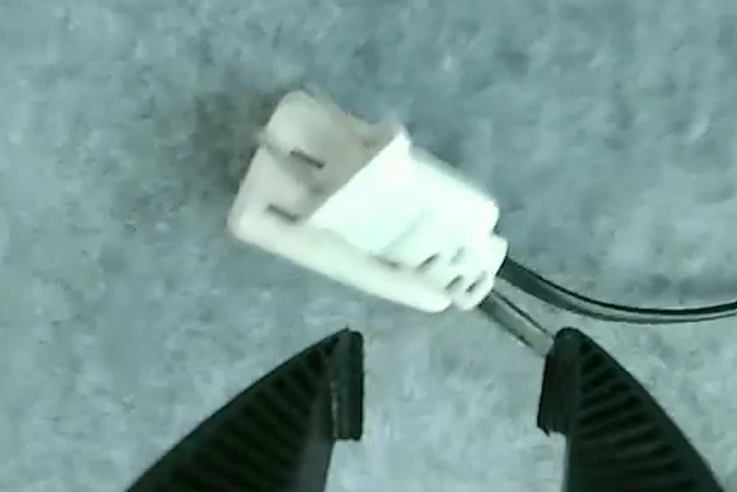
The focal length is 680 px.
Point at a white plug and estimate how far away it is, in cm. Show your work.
Location: (341, 196)
Edge pixels: (255, 157), (502, 256)
Span in pixels = √((502 − 255)² + (256 − 157)²) = 266 px
Real span ≈ 5.8 cm
Depth = focal length × real span ÷ span in pixels = 680 × 5.8 ÷ 266 = 14.8 cm
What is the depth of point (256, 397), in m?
0.105
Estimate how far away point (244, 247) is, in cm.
15.3
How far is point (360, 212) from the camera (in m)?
0.140
